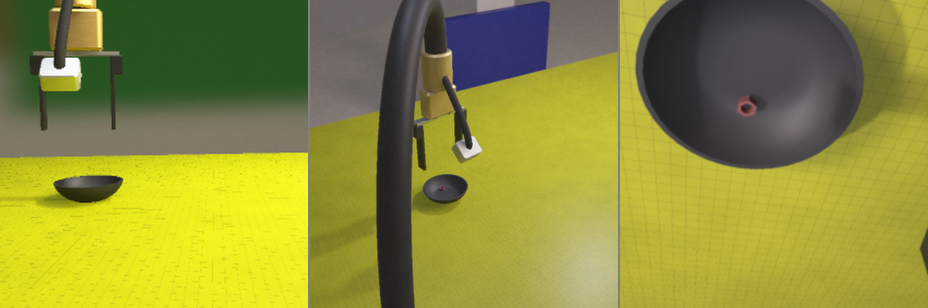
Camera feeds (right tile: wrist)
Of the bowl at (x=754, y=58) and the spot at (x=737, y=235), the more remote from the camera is the spot at (x=737, y=235).
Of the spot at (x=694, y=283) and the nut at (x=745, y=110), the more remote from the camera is the spot at (x=694, y=283).
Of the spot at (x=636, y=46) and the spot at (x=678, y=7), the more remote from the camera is the spot at (x=636, y=46).
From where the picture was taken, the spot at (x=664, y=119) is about 17.6 centimeters away.
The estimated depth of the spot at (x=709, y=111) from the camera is 19.3 centimeters.
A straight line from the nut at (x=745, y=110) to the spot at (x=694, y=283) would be 21.8 centimeters long.
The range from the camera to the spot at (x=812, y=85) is 18.3 centimeters.
